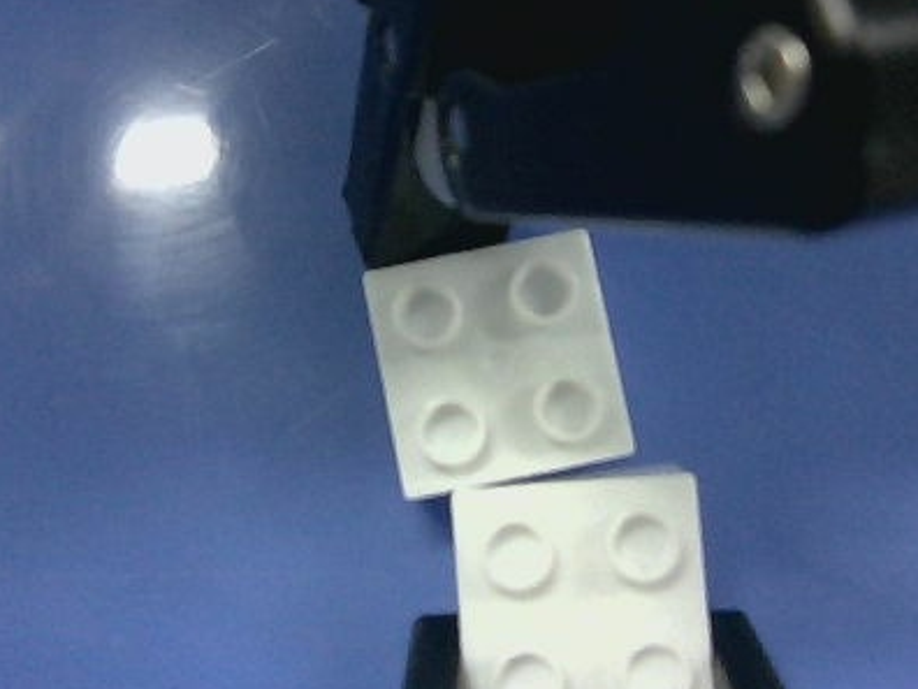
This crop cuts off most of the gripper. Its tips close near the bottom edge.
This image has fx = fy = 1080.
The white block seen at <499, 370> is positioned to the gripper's left.
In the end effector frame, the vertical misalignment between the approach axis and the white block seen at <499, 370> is 0.048 metres up.
